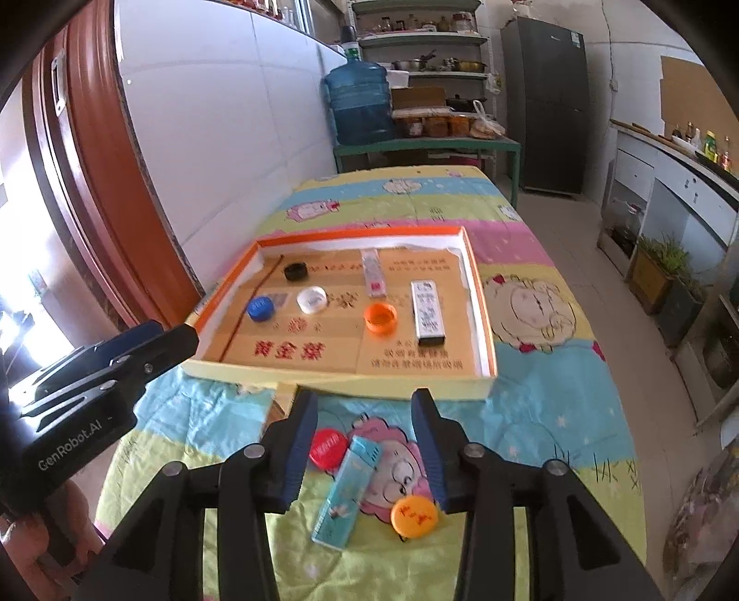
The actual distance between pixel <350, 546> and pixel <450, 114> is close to 1.37 meters.
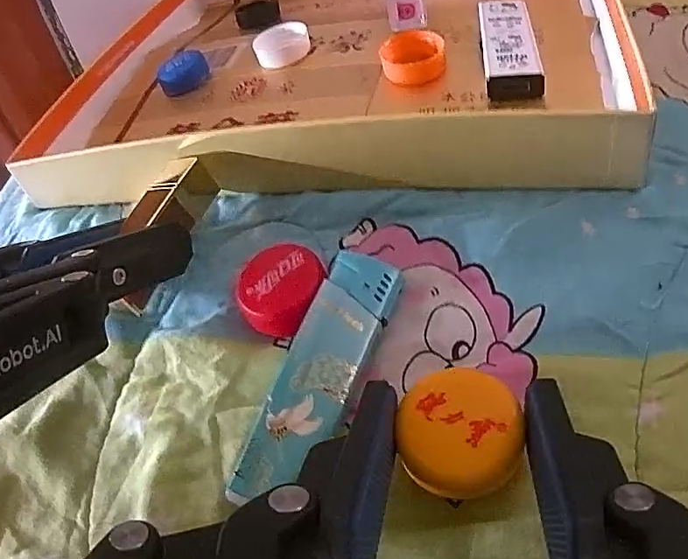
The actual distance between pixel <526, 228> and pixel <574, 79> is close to 0.09 meters.
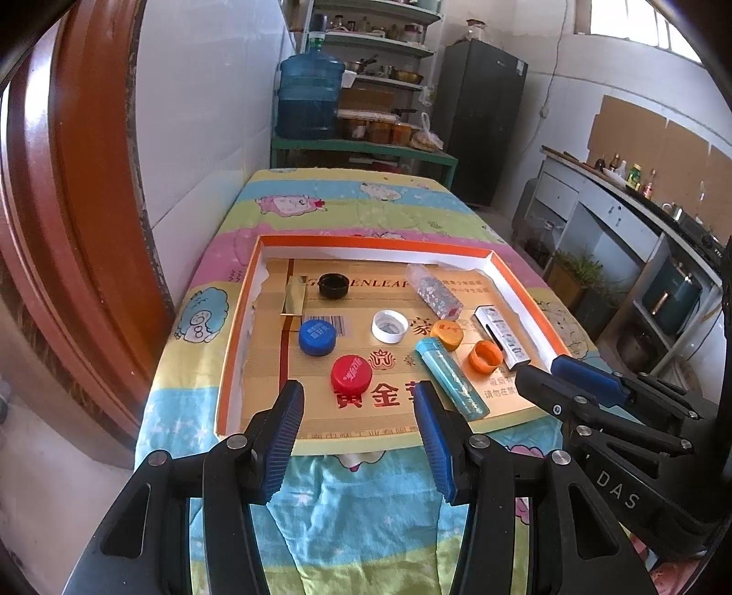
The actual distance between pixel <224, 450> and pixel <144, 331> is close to 0.21 meters.
